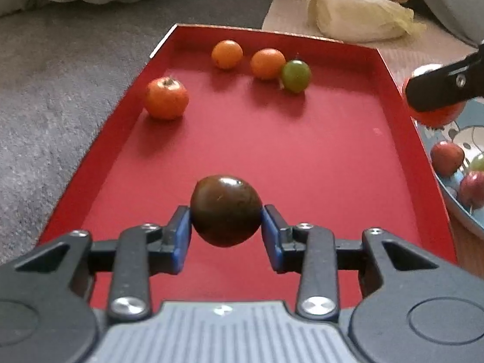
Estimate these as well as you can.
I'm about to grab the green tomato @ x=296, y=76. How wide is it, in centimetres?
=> ~3.0 centimetres
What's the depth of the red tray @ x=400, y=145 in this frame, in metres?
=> ~0.251 metres
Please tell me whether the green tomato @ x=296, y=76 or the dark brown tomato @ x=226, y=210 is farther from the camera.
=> the green tomato
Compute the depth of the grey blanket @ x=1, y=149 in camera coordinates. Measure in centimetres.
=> ~24.6 centimetres
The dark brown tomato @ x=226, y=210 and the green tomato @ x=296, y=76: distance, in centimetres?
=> ~19.7 centimetres
